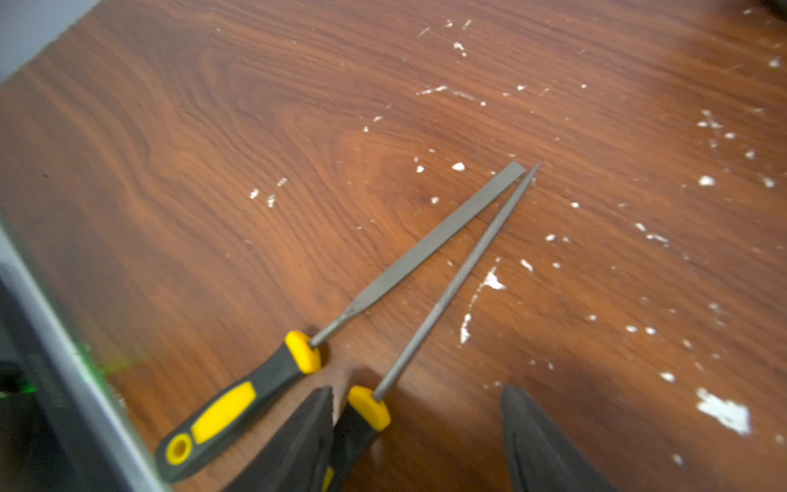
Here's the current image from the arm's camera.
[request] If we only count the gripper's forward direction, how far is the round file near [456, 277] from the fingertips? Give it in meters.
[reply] Looks like 0.037 meters.
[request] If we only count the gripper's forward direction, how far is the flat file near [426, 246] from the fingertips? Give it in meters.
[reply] Looks like 0.046 meters.
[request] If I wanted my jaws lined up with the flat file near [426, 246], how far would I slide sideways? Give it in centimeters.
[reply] 1.1 centimeters to the right or so.
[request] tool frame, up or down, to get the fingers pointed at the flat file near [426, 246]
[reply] In the gripper's frame, the vertical direction toward the flat file near [426, 246] is up.
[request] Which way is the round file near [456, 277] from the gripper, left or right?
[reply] I'm going with right.
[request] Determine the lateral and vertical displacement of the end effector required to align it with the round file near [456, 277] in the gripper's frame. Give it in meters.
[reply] The gripper should go 0.023 meters to the right and 0.025 meters up.
